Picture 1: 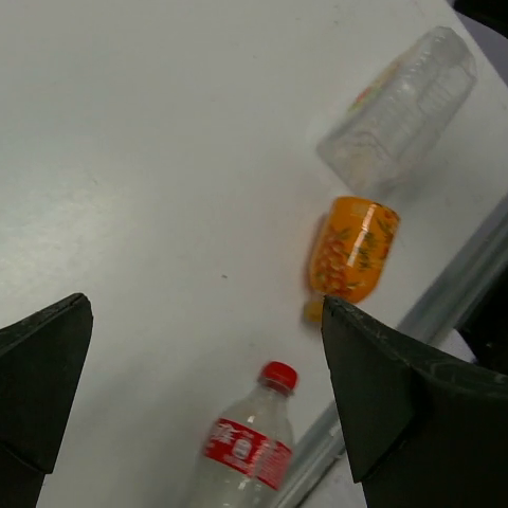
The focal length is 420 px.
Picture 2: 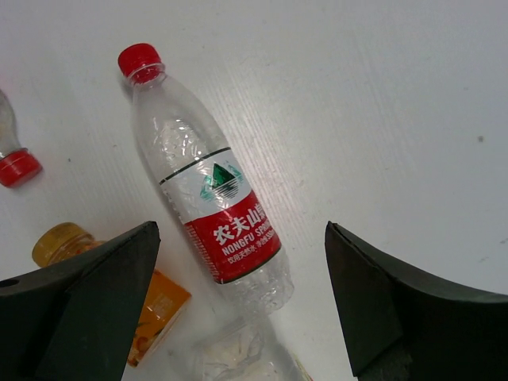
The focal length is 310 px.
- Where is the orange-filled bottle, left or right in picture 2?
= left
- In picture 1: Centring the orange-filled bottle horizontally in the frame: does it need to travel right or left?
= left
